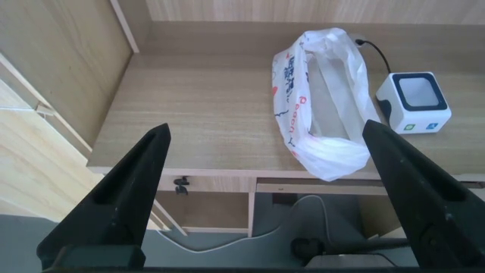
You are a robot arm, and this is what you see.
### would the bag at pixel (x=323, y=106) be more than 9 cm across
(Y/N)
Y

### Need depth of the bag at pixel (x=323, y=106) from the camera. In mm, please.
Close to 522 mm.

